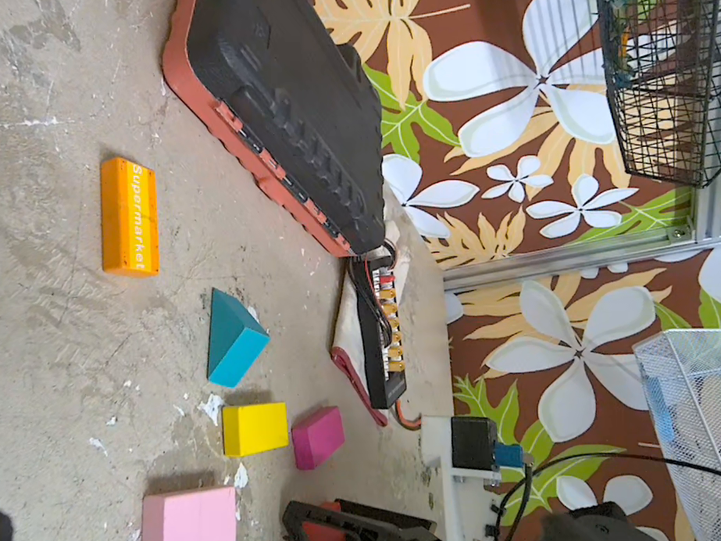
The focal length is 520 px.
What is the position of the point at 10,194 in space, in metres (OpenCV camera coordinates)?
(-0.159, -0.032, 0.214)

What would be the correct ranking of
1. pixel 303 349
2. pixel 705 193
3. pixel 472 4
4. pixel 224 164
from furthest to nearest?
1. pixel 705 193
2. pixel 472 4
3. pixel 303 349
4. pixel 224 164

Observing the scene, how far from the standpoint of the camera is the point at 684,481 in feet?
2.42

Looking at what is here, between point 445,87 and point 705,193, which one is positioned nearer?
point 445,87

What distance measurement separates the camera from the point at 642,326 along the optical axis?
891 mm

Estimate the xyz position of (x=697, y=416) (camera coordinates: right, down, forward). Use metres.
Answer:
(0.406, 0.167, 0.737)

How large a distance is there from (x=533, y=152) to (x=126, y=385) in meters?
0.66

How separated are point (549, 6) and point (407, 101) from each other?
181mm

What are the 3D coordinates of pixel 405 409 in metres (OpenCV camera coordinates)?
(0.047, 0.155, 0.653)

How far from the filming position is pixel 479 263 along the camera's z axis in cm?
100.9

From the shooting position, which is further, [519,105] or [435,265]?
[435,265]

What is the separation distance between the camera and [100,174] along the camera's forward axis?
0.872ft

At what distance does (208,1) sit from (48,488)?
0.28 meters

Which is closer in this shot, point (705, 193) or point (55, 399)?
point (55, 399)

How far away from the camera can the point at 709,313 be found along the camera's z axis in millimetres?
862

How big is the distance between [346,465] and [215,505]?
0.21m

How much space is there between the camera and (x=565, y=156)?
0.78 metres

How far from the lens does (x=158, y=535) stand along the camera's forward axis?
0.25 meters

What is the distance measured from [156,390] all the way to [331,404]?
219 millimetres

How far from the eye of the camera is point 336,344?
48.5 centimetres

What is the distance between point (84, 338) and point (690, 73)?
26.80 inches

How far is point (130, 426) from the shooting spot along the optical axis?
25.8 centimetres

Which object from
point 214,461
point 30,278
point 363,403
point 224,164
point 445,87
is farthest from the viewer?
point 445,87
